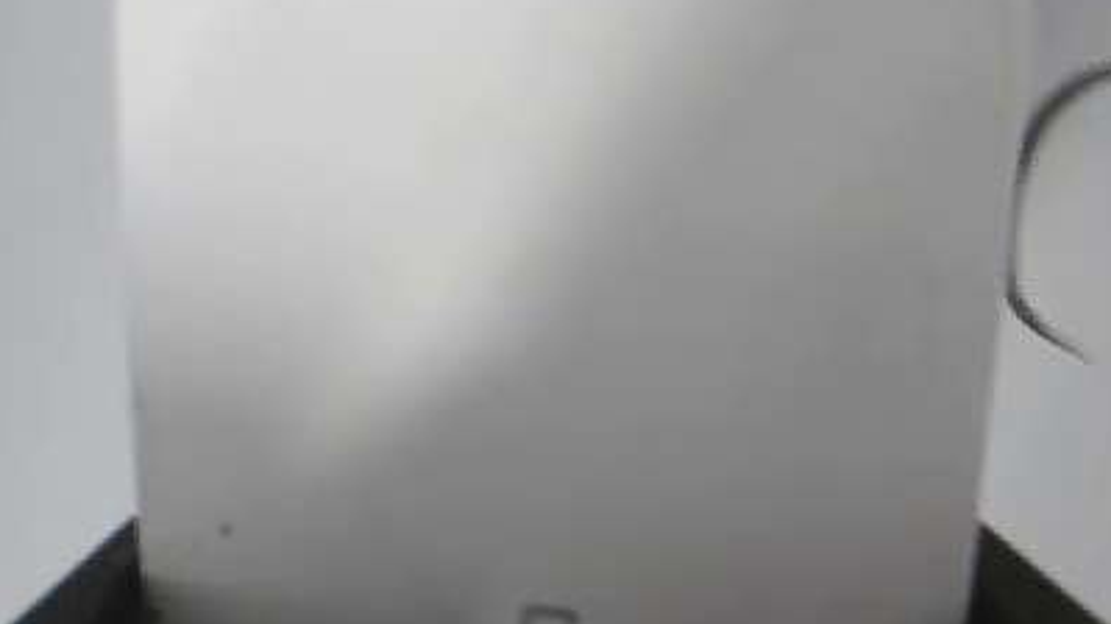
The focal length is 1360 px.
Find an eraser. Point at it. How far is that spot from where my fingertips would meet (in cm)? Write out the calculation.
Where the fingertips would meet: pixel (541, 600), depth ≈ 12.1 cm
Eraser: pixel (552, 257), depth ≈ 9.2 cm
Forward = object depth − fingertip depth = 9.2 − 12.1 = -2.9 cm
Right of the fingertips ≈ 0.1 cm
Down from the fingertips ≈ -2.9 cm
Distance = √(forward² + right² + down²) = √((-2.9)² + 0.1² + (-2.9)²) = 4.1 cm
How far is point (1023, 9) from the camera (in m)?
0.247
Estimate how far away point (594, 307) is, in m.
0.093
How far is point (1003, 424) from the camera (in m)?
0.259
